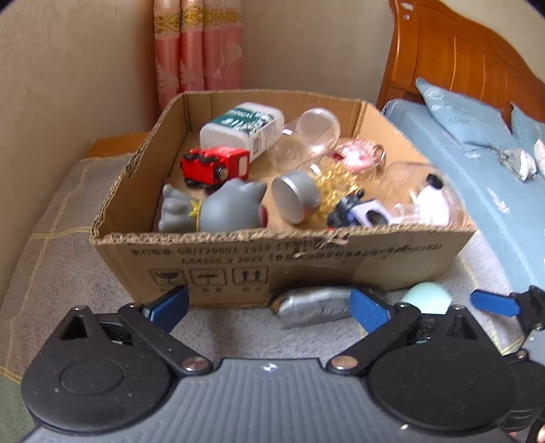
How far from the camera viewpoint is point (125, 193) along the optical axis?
0.485 feet

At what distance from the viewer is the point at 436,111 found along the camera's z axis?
0.84 m

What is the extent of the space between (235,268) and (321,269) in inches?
1.92

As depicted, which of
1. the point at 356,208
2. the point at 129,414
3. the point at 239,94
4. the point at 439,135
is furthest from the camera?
the point at 439,135

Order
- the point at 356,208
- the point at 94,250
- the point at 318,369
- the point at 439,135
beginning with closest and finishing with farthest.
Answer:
the point at 318,369, the point at 356,208, the point at 94,250, the point at 439,135

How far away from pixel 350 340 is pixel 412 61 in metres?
1.26

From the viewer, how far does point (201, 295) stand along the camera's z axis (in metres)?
0.16

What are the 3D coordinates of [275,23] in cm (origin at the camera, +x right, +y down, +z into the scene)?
(2.5, -95.0, 89.1)

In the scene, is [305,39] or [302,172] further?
[305,39]

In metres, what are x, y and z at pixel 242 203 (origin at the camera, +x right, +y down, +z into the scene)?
(-0.018, -0.016, 0.167)

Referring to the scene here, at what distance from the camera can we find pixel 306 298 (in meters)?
0.15

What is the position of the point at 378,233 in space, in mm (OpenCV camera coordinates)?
(57, 2, 125)

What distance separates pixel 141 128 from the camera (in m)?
0.53

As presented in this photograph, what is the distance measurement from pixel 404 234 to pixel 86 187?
32.5cm

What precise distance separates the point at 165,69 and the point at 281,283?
574 mm

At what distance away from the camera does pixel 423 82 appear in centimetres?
88.7

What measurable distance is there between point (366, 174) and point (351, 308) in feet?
0.60

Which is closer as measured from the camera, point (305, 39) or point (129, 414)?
point (129, 414)

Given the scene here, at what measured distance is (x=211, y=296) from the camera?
6.20 inches

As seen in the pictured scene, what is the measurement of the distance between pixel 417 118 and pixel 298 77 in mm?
614

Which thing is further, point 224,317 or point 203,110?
point 203,110

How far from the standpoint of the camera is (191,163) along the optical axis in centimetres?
21.2

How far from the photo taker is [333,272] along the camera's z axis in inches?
5.85
